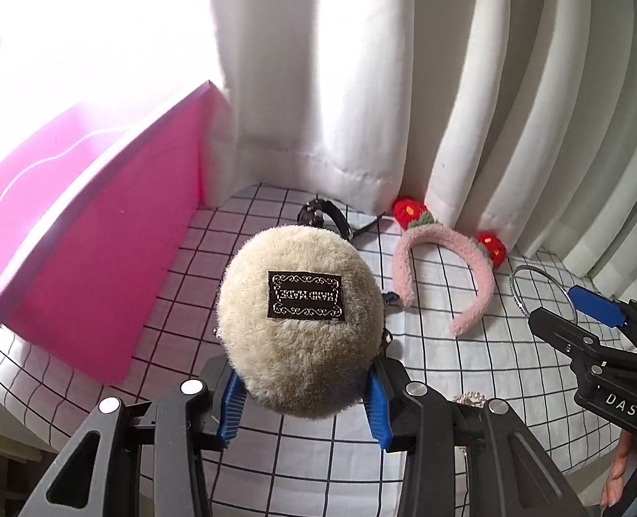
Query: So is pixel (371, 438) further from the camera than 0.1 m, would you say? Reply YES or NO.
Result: YES
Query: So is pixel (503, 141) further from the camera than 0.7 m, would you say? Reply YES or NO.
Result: NO
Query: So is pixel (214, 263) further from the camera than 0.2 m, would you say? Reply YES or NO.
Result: YES
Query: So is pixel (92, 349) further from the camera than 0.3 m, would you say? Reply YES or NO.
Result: NO
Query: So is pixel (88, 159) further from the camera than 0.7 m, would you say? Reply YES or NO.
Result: NO
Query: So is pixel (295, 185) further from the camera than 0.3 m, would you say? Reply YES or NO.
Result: YES
